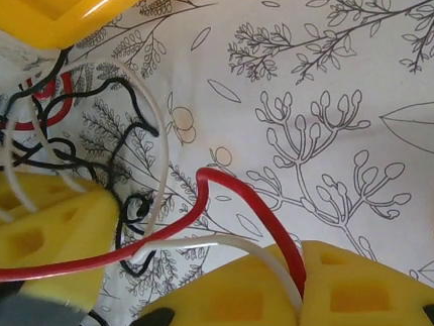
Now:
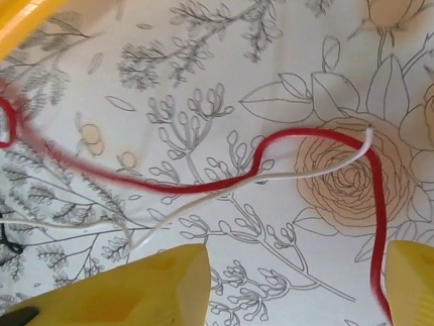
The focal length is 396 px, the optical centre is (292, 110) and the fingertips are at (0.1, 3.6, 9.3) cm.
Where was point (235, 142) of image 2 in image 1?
[364, 164]
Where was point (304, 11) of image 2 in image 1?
out of view
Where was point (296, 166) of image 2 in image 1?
out of view
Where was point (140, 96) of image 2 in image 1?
[251, 87]
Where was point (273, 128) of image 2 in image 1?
[419, 157]
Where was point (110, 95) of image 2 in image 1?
[213, 79]
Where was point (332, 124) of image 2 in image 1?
out of view
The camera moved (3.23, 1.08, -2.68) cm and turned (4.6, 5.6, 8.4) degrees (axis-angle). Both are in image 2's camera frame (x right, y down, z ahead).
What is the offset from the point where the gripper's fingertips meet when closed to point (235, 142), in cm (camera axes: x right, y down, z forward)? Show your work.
Same point in image 1: (364, 164)
Lens distortion: small
Corrected for the turn = (364, 164) rotated by (-4.6, -5.6, -8.4) degrees = (335, 187)
Parallax in x = 335 − 235 = 100 px
Pixels from centre = 335 − 292 = 43 px
Depth = (focal length × move right − pixels from centre × move ahead) / parallax = (396 × 3.23 − 43 × (-2.68)) / 100 = (1279.08 − (-115.24)) / 100 = 1394.32 / 100 = 13.9 cm
Right of the camera = (x − centre x) × depth / focal length = (235 − 292) × 13.9 / 396 = -2.0 cm
Down from the camera = (y − centre y) × depth / focal length = (142 − 110) × 13.9 / 396 = 1.1 cm
Offset = (right, down, depth) − fingertips = (-2.0, 1.1, 13.9) − (0.1, 3.6, 9.3) = (-2.1, -2.5, 4.6) cm
Is that point where the fingertips would close? no
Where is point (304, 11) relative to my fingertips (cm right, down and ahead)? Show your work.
Same point in image 1: out of view, so can't triangulate
Depth ≈ 12.3 cm
Right of the camera = (x − centre x) × depth / focal length = (304 − 292) × 12.3 / 396 = 0.4 cm
Down from the camera = (y − centre y) × depth / focal length = (11 − 110) × 12.3 / 396 = -3.1 cm
Offset = (right, down, depth) − fingertips = (0.4, -3.1, 12.3) − (0.1, 3.6, 9.3) = (0.3, -6.7, 3.0) cm
Is that point where the fingertips would close? no
